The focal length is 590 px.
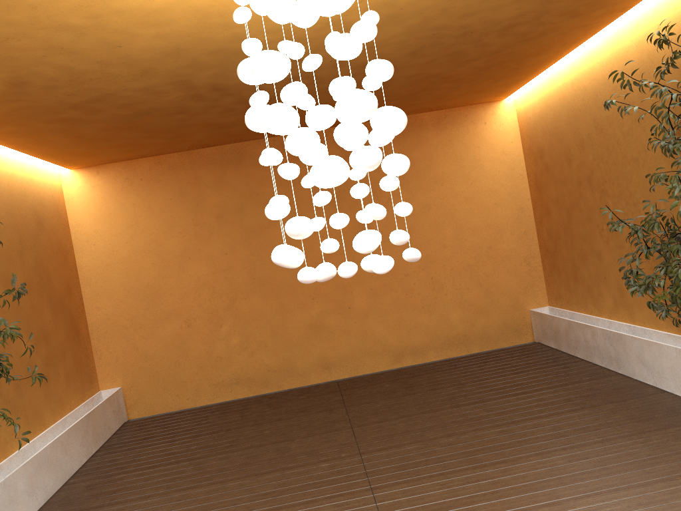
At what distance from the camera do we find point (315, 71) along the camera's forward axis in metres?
4.69

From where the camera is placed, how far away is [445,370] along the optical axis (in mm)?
6611

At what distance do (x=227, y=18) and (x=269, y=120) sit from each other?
1636 mm

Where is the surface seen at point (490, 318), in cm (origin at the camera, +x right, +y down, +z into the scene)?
(185, 77, 726)

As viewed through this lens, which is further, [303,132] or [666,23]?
[666,23]

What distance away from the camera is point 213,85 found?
459 centimetres

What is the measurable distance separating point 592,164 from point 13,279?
5156 mm

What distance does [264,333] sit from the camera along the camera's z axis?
7049 mm

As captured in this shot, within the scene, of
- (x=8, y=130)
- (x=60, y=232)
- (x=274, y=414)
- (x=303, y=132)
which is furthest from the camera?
(x=60, y=232)

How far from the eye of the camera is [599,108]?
17.7 feet

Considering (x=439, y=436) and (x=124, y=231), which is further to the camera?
(x=124, y=231)

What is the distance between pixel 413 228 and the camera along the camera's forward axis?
282 inches

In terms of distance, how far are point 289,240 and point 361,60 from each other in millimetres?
2890

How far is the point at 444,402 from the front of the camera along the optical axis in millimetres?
5413

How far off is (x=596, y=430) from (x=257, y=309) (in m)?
4.07

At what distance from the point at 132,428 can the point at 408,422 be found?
10.6 ft

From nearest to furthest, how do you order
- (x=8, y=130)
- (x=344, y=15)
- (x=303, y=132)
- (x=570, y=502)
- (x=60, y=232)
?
1. (x=303, y=132)
2. (x=570, y=502)
3. (x=344, y=15)
4. (x=8, y=130)
5. (x=60, y=232)

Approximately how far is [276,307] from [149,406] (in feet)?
6.20

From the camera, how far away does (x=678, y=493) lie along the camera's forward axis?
312 centimetres

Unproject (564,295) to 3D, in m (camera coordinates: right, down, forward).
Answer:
(2.59, 0.46, 6.81)

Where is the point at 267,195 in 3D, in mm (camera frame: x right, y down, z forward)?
(-877, -718, 7034)

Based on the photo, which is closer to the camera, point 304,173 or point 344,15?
point 344,15

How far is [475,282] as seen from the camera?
7240mm
